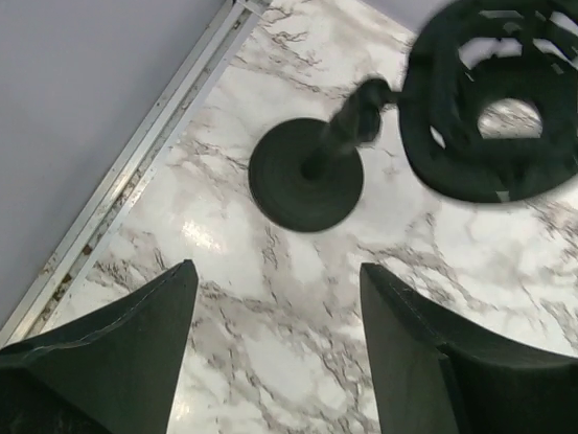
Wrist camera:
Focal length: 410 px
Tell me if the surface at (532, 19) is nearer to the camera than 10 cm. No.
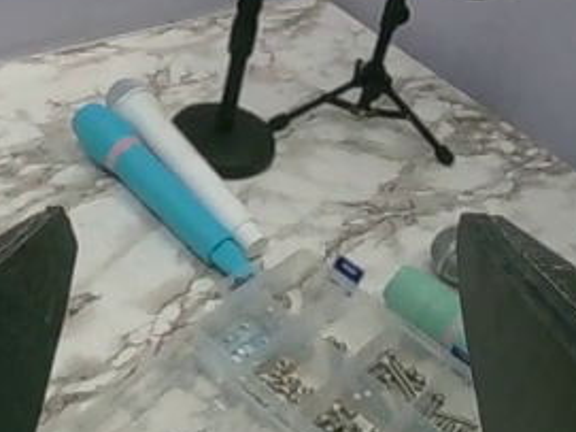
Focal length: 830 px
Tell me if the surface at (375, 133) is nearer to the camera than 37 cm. No.
